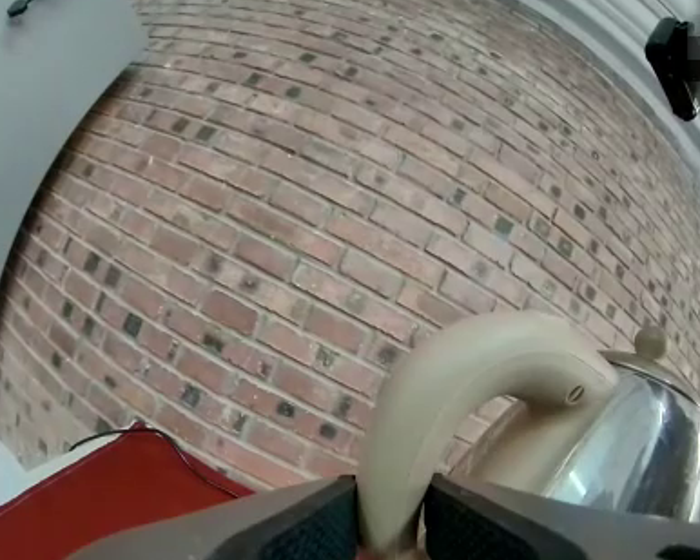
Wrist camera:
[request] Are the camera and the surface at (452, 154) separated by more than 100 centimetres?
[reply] No.
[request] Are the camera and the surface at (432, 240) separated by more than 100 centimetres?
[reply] No.
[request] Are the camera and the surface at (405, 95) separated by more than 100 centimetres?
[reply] No.
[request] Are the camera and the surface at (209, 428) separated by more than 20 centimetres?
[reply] Yes.
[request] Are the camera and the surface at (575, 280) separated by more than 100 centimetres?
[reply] No.
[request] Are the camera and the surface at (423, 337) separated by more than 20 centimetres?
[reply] Yes.
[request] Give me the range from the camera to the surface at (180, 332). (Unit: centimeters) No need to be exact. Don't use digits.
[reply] Forty-six centimetres.
